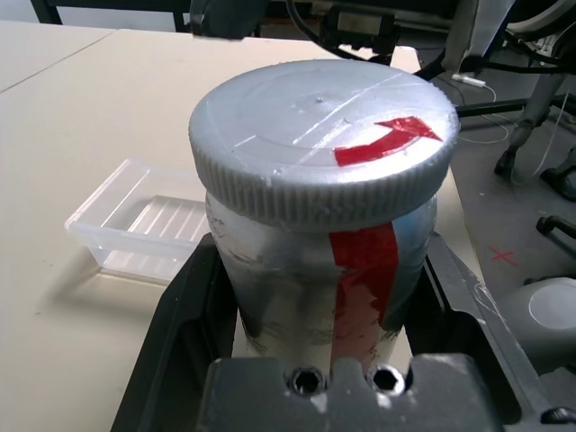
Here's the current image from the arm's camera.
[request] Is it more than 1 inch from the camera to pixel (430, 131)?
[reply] yes
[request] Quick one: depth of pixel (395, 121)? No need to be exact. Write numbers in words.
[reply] three inches
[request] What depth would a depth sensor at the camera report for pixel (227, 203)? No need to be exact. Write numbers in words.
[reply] three inches
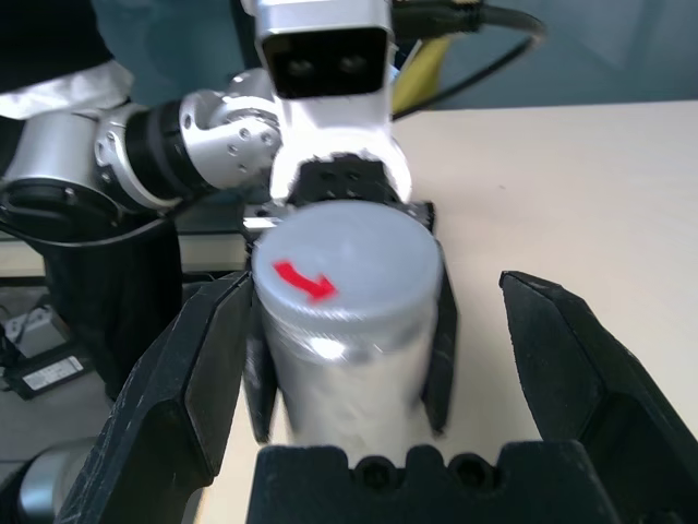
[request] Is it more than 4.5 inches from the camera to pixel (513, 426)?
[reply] yes
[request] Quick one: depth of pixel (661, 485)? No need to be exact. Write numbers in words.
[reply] three inches
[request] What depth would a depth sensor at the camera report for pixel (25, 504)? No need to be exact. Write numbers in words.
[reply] fifteen inches
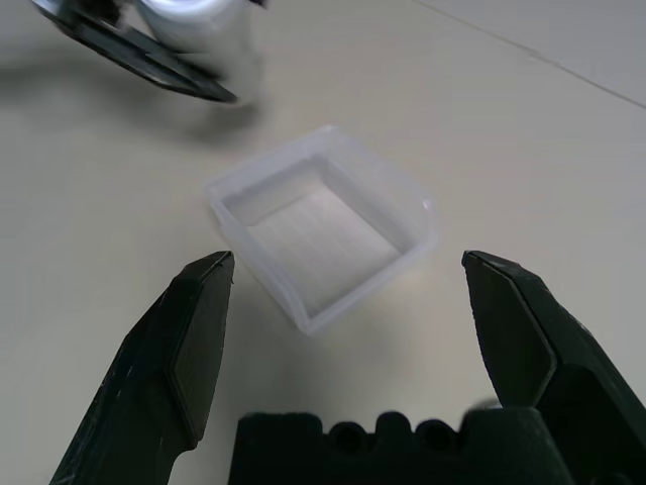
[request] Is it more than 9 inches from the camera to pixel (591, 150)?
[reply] yes
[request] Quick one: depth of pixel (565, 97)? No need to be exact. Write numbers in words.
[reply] fifteen inches
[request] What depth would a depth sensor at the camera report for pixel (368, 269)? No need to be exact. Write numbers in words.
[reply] ten inches
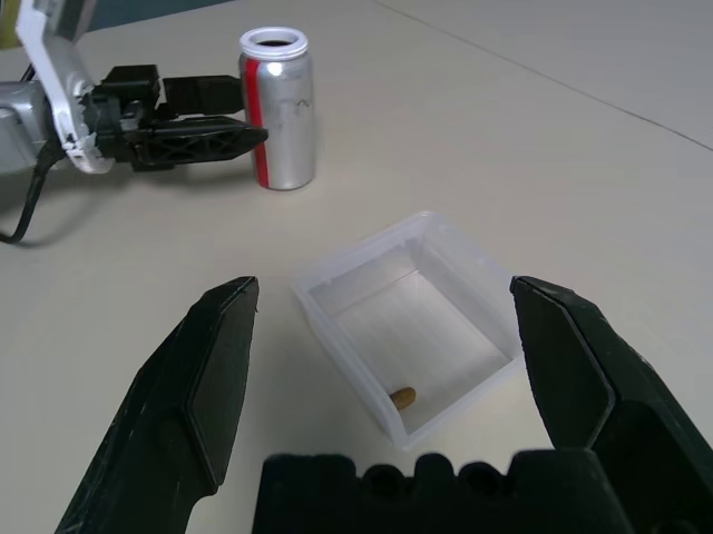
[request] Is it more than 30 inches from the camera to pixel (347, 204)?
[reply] no
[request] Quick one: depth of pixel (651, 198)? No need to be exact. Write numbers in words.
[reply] fourteen inches
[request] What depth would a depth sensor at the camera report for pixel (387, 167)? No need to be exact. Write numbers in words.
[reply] sixteen inches
